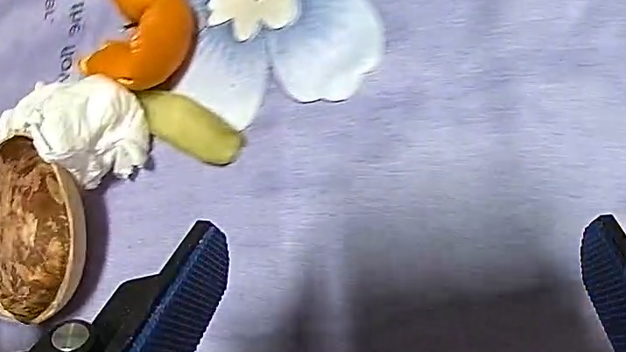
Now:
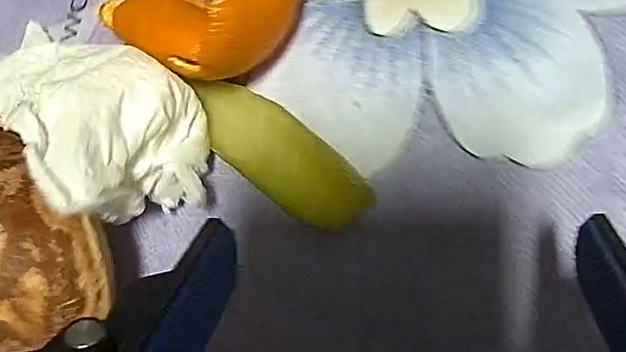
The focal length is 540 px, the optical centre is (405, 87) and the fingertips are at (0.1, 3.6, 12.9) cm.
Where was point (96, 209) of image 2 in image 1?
[77, 171]
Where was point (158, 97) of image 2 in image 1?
[109, 99]
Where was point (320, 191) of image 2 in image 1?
[214, 142]
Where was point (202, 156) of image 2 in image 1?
[142, 136]
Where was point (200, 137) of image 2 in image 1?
[139, 124]
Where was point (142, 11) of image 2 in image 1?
[101, 57]
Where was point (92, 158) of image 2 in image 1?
[68, 134]
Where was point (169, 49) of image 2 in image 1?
[117, 74]
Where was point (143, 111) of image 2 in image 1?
[100, 107]
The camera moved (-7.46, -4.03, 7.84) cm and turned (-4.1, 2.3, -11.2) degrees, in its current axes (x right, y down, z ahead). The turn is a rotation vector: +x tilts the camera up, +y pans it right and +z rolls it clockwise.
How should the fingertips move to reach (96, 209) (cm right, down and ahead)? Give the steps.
Same point in image 1: (77, 171)
Lens distortion: too large to triangulate
Depth by eye ≈ 13.2 cm
Right of the camera ≈ -8.7 cm
Down from the camera ≈ 3.5 cm
From the fingertips = (right, down, depth) − fingertips = (-8.7, 3.5, 13.2) − (0.1, 3.6, 12.9) = (-8.8, -0.1, 0.3) cm
Is that point where the fingertips would close? no
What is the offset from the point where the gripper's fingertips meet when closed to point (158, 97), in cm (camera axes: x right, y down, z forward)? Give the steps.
Same point in image 1: (109, 99)
Lens distortion: too large to triangulate
Depth by eye ≈ 14.5 cm
Right of the camera ≈ -7.2 cm
Down from the camera ≈ 0.3 cm
From the fingertips = (right, down, depth) − fingertips = (-7.2, 0.3, 14.5) − (0.1, 3.6, 12.9) = (-7.3, -3.3, 1.6) cm
Is that point where the fingertips would close? no
